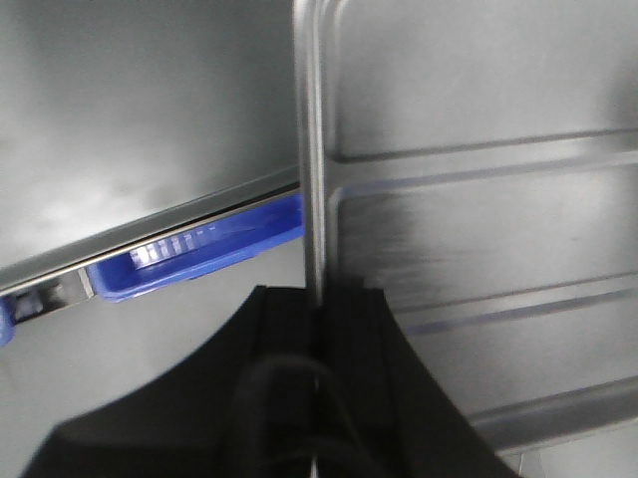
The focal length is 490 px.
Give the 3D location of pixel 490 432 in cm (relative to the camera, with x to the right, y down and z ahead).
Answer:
(5.8, 6.8, 15.6)

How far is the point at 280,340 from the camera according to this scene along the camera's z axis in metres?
0.09

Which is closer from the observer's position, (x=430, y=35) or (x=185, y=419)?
(x=185, y=419)

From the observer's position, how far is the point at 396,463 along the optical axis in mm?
64

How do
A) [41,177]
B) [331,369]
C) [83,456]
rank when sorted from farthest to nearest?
[41,177] → [331,369] → [83,456]

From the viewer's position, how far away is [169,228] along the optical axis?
26.1cm

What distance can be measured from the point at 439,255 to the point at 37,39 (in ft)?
0.76

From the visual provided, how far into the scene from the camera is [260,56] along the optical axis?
0.27 m

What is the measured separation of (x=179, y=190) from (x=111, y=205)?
37 millimetres

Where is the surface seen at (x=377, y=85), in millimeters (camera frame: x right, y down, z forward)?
(17, -31, 117)

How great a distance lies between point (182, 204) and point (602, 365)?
0.684 ft

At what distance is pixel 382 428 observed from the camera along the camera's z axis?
68 millimetres

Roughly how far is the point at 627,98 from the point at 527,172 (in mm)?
35

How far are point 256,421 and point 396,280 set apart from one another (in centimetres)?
7.2

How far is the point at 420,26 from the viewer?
0.378ft

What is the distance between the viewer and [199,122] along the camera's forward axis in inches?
10.88

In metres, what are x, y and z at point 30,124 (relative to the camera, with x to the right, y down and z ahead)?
(-0.142, -0.047, 0.255)

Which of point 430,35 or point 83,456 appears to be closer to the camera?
point 83,456

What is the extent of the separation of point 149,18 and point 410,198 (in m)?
0.20

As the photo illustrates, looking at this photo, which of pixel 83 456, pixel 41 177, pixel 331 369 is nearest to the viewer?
pixel 83 456

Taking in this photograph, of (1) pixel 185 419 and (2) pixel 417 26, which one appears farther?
(2) pixel 417 26

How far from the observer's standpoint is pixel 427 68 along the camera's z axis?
0.12 meters

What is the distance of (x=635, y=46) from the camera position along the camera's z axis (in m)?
0.13
